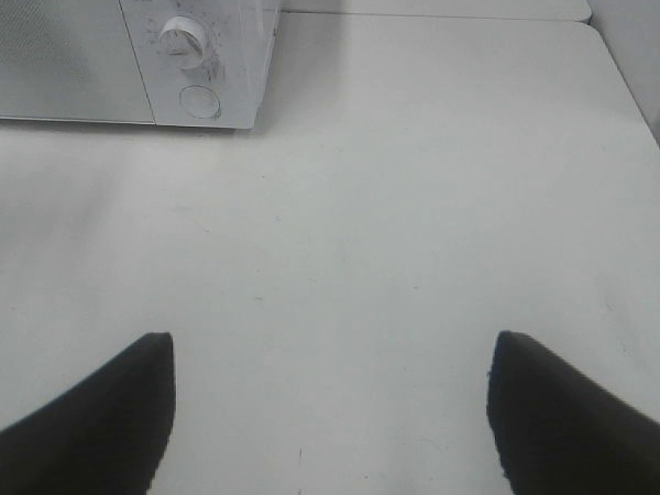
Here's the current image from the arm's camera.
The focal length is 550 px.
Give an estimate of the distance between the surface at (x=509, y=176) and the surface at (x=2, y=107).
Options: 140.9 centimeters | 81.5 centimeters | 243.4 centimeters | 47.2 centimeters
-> 47.2 centimeters
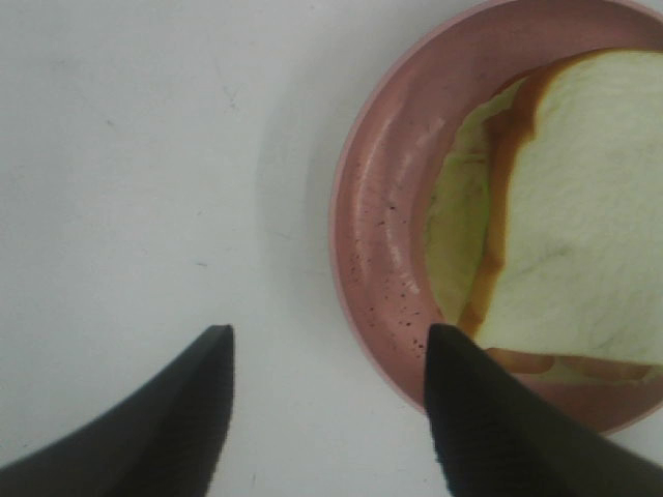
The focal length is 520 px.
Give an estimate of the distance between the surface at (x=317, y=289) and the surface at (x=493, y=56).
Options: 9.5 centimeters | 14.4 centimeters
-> 14.4 centimeters
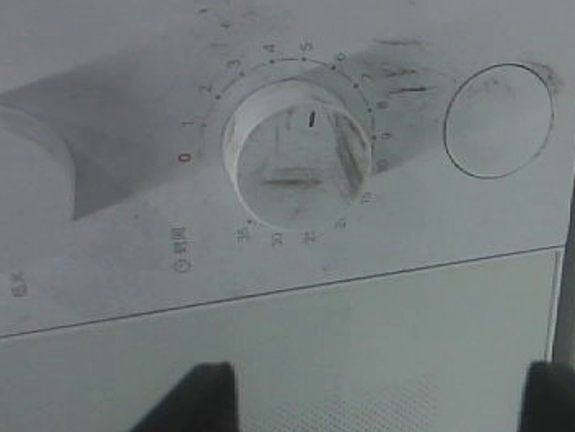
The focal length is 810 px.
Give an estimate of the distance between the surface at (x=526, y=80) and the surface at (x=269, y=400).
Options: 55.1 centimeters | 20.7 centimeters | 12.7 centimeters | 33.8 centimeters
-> 12.7 centimeters
